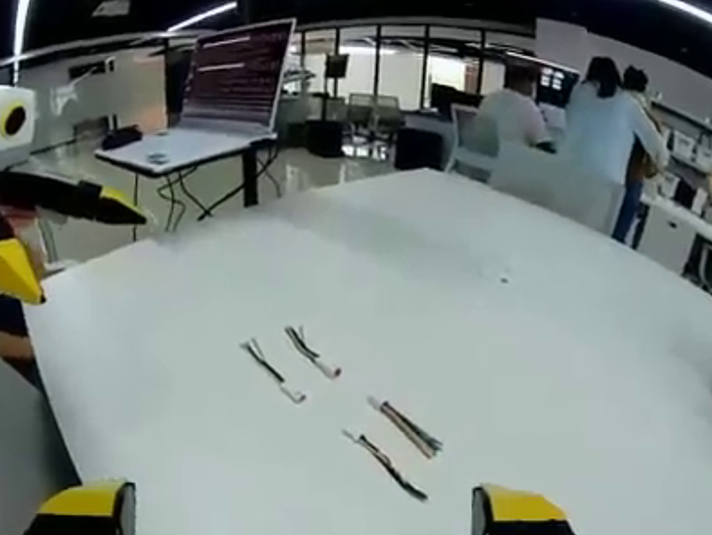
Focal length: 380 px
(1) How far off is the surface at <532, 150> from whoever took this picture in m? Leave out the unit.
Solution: 1.106
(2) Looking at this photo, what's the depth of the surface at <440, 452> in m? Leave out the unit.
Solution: 0.284
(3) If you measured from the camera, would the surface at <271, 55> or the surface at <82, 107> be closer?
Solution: surface at <271, 55>
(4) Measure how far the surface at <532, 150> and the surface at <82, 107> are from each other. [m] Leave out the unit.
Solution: 5.759
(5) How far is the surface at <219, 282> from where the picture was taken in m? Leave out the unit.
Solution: 0.487
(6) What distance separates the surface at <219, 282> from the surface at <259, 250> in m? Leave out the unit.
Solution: 0.112
